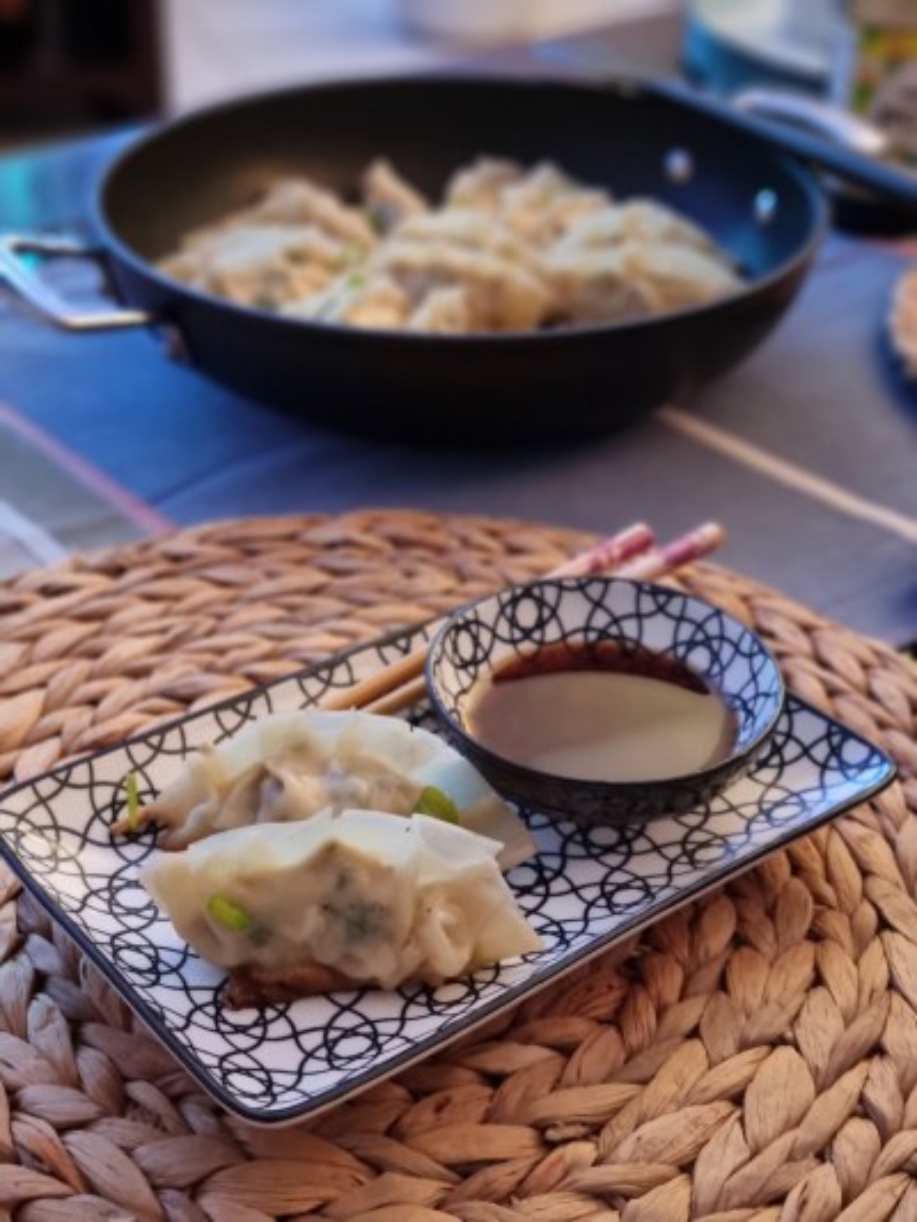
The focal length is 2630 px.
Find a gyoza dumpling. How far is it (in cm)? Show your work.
Pixel: (326, 778)
Opposite edges: (115, 824), (482, 778)
Span in the image = sqrt((482 - 115)^2 + (824 - 778)^2) = 370 px
Actual span: about 8.9 cm
Distance = focal length * actual span / span in the image = 2630 * 8.9 / 370 = 63.3 cm
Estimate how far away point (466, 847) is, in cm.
60.3
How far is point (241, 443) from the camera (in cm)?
88.5
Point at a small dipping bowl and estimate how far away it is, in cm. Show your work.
Pixel: (606, 647)
Opposite edges: (427, 661), (780, 707)
Span in the image = sqrt((780 - 427)^2 + (707 - 661)^2) = 356 px
Actual span: about 9.2 cm
Distance = focal length * actual span / span in the image = 2630 * 9.2 / 356 = 68.0 cm
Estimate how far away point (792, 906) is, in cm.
63.1
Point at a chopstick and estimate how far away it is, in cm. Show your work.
Pixel: (583, 565)
Opposite edges: (322, 707), (716, 523)
Span in the image = sqrt((716 - 322)^2 + (707 - 523)^2) = 435 px
Actual span: about 12.0 cm
Distance = focal length * actual span / span in the image = 2630 * 12.0 / 435 = 72.6 cm
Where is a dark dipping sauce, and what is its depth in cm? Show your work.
Pixel: (601, 714)
Opposite edges: (471, 702), (734, 725)
Span in the image = sqrt((734 - 471)^2 + (725 - 702)^2) = 264 px
Actual span: about 6.7 cm
Distance = focal length * actual span / span in the image = 2630 * 6.7 / 264 = 66.7 cm
